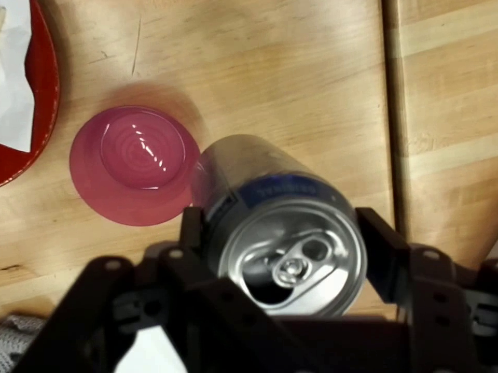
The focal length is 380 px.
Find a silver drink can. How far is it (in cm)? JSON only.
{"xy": [292, 258], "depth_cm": 13.9}
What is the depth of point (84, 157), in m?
0.36
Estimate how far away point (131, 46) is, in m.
0.34
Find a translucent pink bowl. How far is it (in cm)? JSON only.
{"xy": [121, 200], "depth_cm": 38.1}
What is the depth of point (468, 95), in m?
0.37
